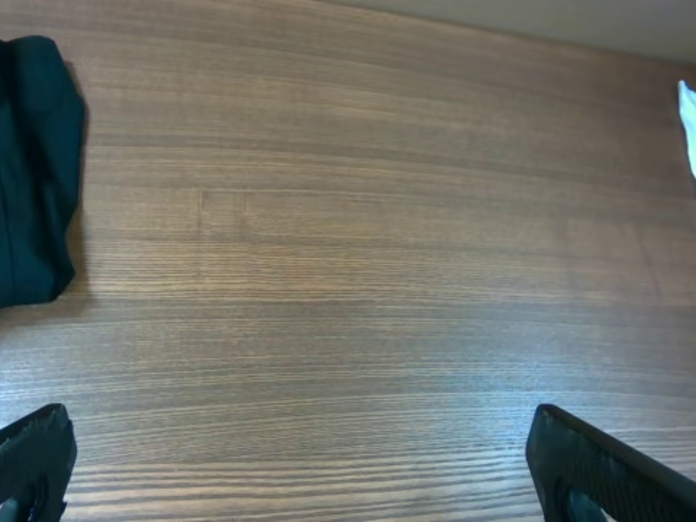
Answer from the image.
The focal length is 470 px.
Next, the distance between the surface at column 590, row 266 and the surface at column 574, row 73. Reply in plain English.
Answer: The actual distance between the surface at column 590, row 266 and the surface at column 574, row 73 is close to 11.8 inches.
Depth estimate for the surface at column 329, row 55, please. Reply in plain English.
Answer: The depth of the surface at column 329, row 55 is 20.8 inches.
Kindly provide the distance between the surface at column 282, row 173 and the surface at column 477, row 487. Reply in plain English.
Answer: The real-world distance between the surface at column 282, row 173 and the surface at column 477, row 487 is approximately 12.3 inches.
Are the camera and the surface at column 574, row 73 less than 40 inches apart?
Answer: Yes
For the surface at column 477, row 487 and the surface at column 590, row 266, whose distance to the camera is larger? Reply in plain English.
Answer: Comparing how far the surface at column 477, row 487 and the surface at column 590, row 266 are from the camera, the farther is the surface at column 590, row 266.
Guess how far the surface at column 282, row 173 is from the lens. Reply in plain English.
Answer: Judging by eye, the surface at column 282, row 173 is 17.3 inches from the camera.
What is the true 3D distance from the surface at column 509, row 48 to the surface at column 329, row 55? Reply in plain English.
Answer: The 3D distance between the surface at column 509, row 48 and the surface at column 329, row 55 comes to 10.3 inches.
